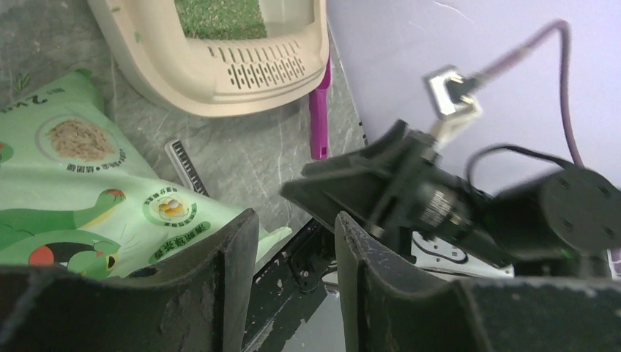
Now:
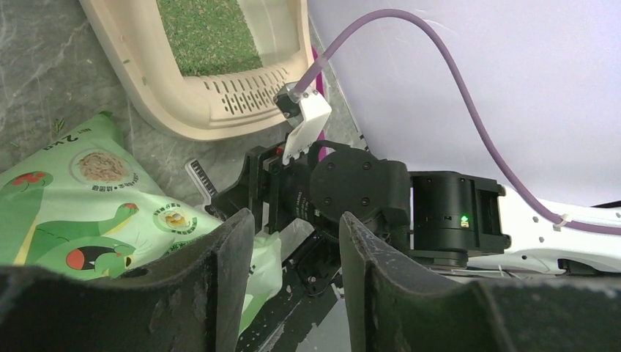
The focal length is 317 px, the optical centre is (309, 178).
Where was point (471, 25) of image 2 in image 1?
[492, 16]
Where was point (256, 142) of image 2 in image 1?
[256, 121]
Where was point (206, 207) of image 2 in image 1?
[202, 191]
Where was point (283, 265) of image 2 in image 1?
[276, 257]
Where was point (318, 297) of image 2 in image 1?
[311, 293]
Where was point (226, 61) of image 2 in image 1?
[228, 25]
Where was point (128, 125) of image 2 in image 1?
[111, 90]
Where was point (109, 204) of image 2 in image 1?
[88, 190]
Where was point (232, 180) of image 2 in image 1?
[227, 163]
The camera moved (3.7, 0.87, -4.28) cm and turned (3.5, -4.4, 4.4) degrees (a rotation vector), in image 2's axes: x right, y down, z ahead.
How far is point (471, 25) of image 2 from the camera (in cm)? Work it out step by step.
Match in image 1: (492, 16)
Lens distortion: small
With the camera's turn undone = (492, 16) rotated by (-3.5, 4.4, -4.4) degrees = (507, 18)
Parallax in x = 507 - 471 = 36 px
Pixels from centre = 507 - 309 = 198 px
Depth = (focal length * move right - pixels from centre * move ahead) / parallax = (317 * 3.7 - 198 * (-4.28)) / 36 = (1172.9 - (-847.44)) / 36 = 2020.34 / 36 = 56.1 cm
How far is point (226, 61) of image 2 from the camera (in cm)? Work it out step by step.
Match in image 1: (228, 25)
Lens distortion: small
With the camera's turn undone = (228, 25) rotated by (-3.5, 4.4, -4.4) degrees = (245, 56)
Parallax in x = 245 - 226 = 19 px
Pixels from centre = 245 - 309 = -64 px
Depth = (focal length * move right - pixels from centre * move ahead) / parallax = (317 * 3.7 - (-64) * (-4.28)) / 19 = (1172.9 - 273.92) / 19 = 898.98 / 19 = 47.3 cm
